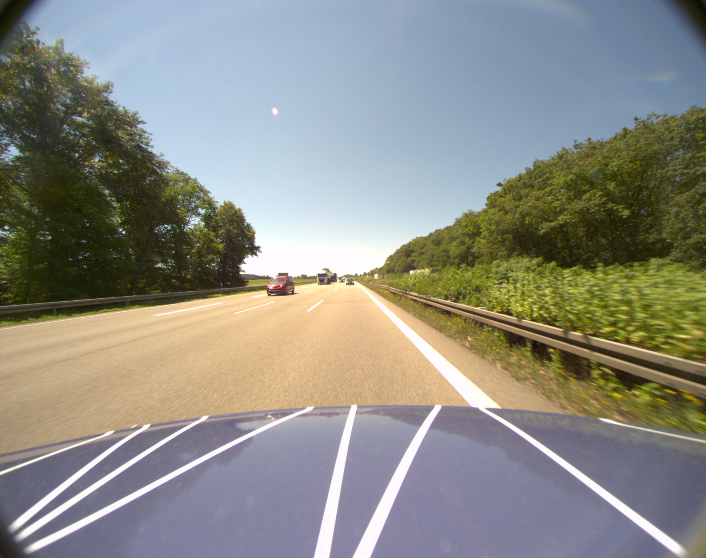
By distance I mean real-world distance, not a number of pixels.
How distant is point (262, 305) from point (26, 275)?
17.0 meters

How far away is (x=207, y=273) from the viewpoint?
3539 centimetres

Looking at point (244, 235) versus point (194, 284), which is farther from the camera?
point (244, 235)

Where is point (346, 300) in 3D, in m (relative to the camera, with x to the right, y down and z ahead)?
(-0.54, 1.34, 18.10)

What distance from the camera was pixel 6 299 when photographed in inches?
673

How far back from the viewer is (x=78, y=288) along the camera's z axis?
1858cm

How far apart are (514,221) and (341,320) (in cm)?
4244

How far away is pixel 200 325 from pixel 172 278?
2880cm

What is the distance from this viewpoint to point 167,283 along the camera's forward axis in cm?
2873

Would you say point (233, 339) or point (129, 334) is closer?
point (233, 339)

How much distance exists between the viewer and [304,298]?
2050cm

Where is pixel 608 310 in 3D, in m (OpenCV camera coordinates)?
(3.03, 0.35, 2.95)

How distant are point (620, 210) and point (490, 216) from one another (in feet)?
74.2

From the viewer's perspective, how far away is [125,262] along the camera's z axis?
2041cm

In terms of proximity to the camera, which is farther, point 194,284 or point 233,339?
point 194,284

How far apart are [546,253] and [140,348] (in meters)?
54.6

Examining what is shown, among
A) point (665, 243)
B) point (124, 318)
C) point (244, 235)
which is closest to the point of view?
point (124, 318)

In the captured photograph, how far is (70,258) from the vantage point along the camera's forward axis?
18.9 m

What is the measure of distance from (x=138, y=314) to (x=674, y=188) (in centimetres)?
4883

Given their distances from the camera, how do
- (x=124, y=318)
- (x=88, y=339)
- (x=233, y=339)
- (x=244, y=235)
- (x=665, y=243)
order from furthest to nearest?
1. (x=244, y=235)
2. (x=665, y=243)
3. (x=124, y=318)
4. (x=88, y=339)
5. (x=233, y=339)

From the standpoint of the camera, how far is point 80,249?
60.9ft

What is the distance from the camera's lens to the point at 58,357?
5.94 metres

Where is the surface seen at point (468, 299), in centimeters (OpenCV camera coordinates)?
(380, 60, 826)
